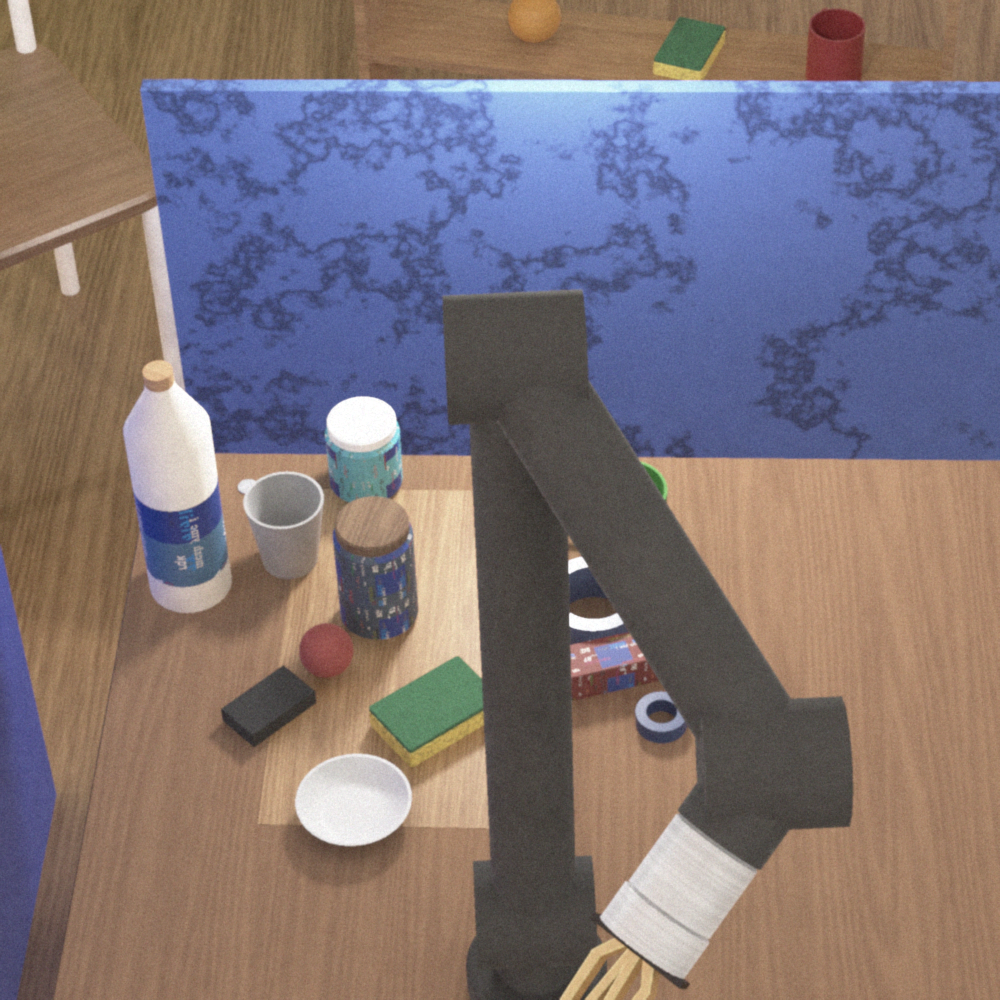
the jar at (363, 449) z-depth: 9.9 ft.
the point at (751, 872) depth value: 6.8 ft.
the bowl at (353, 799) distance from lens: 9.1 ft.
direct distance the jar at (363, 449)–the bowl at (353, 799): 1.4 ft.
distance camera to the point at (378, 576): 9.4 ft.
